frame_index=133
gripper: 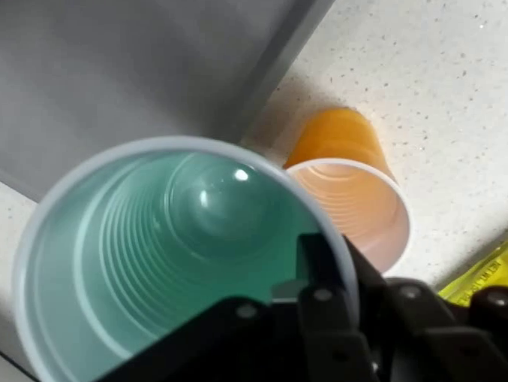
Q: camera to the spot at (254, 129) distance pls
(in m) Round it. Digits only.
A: 0.42
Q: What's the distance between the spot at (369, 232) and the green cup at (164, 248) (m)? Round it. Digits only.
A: 0.17
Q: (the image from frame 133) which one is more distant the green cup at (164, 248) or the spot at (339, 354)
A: green cup at (164, 248)
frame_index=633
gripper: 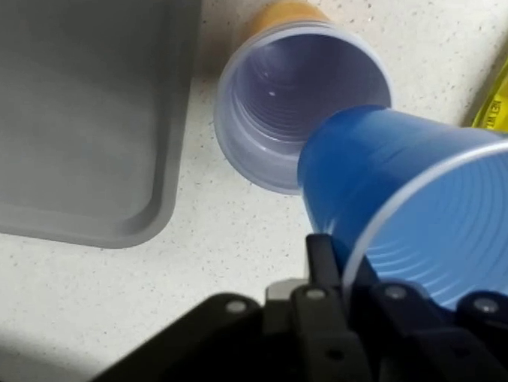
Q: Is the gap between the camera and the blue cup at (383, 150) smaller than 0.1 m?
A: no
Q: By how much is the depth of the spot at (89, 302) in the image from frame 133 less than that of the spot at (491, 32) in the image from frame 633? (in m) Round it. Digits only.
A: 0.21
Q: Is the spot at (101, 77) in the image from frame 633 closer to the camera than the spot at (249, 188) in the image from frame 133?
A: no
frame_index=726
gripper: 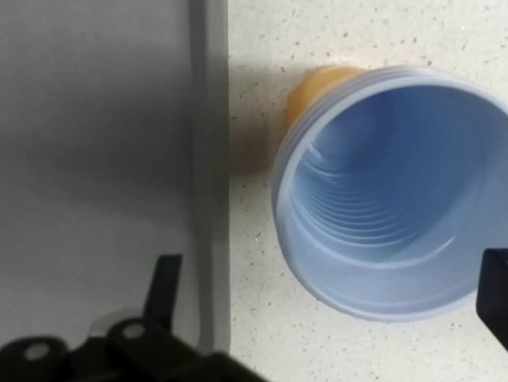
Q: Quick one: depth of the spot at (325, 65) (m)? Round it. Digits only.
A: 0.31
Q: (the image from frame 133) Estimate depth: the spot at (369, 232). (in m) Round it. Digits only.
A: 0.36
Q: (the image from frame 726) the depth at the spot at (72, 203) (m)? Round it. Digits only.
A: 0.33
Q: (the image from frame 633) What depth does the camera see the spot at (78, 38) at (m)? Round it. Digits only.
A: 0.39
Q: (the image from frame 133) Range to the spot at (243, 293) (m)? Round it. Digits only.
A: 0.22
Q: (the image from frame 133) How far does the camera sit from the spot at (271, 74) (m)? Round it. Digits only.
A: 0.40
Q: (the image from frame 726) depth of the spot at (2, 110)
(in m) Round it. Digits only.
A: 0.31
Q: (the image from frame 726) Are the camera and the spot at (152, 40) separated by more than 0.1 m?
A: yes
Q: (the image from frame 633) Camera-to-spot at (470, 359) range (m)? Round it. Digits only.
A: 0.10
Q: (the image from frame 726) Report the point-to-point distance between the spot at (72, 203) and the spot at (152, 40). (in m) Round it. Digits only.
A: 0.11
